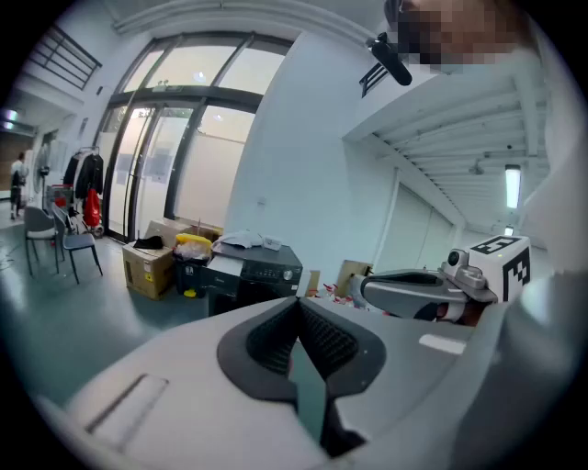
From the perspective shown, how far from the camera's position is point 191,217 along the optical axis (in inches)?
67.71

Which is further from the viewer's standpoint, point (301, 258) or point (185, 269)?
point (301, 258)

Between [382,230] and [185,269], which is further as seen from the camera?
[382,230]

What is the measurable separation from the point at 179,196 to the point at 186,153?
0.632 m

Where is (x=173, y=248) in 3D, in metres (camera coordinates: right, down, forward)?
(-1.201, 0.147, 1.089)

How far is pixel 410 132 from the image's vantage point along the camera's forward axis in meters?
1.276

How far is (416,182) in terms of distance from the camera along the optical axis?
213.7 centimetres

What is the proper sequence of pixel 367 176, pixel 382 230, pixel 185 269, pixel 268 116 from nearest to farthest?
pixel 185 269 → pixel 268 116 → pixel 367 176 → pixel 382 230

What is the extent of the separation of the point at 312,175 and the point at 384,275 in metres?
1.708

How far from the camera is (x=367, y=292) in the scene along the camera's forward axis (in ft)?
0.430

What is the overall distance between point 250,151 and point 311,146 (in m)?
0.760

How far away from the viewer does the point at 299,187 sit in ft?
5.410

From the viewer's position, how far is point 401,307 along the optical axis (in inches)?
4.10

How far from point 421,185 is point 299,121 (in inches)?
104.25

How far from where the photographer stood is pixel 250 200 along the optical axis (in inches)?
60.89

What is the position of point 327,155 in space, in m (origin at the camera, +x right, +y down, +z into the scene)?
(0.406, -1.018, 1.655)

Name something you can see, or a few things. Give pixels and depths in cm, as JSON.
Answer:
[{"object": "dark grey washing machine", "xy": [254, 268], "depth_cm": 81.2}]

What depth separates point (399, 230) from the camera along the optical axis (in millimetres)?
2360
